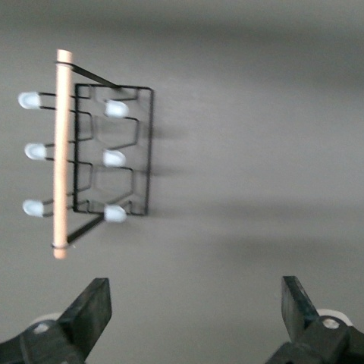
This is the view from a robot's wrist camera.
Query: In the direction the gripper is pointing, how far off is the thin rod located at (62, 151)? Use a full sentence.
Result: The thin rod located at (62, 151) lies ahead of the gripper tips, along the gripper axis, by 197 mm.
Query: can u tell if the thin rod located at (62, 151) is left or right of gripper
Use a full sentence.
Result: In this image, the thin rod located at (62, 151) sits on the gripper's left.
